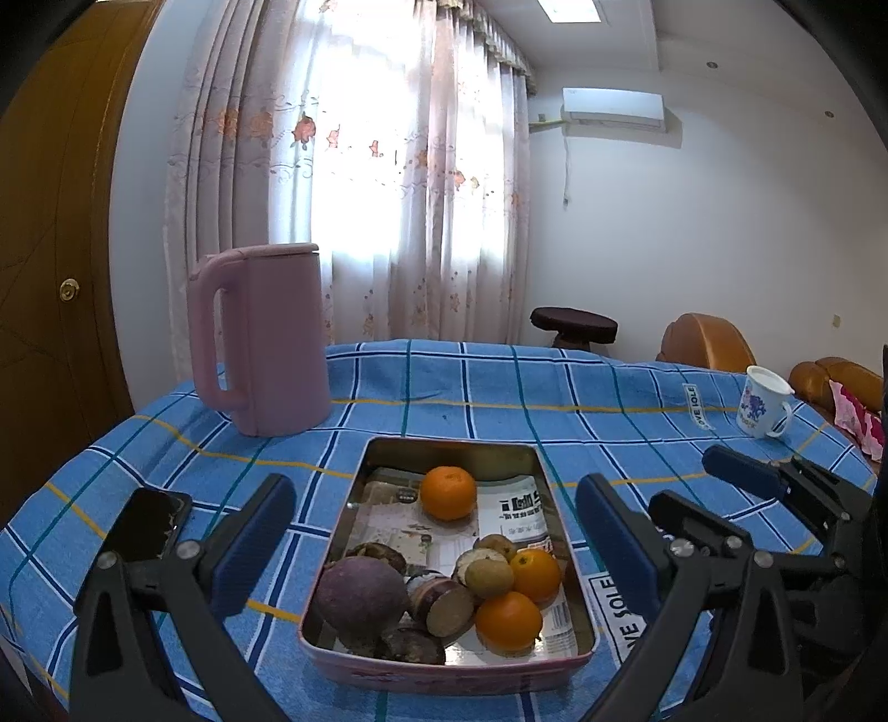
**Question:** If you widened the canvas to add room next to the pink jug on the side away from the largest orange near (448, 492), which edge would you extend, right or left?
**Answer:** left

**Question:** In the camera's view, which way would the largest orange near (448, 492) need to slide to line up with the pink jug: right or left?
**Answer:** left

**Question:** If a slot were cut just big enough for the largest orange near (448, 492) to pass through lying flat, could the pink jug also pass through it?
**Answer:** no

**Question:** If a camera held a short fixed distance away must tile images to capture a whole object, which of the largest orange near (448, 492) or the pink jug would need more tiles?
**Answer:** the pink jug

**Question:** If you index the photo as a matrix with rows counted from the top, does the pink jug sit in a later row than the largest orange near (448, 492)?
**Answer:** no

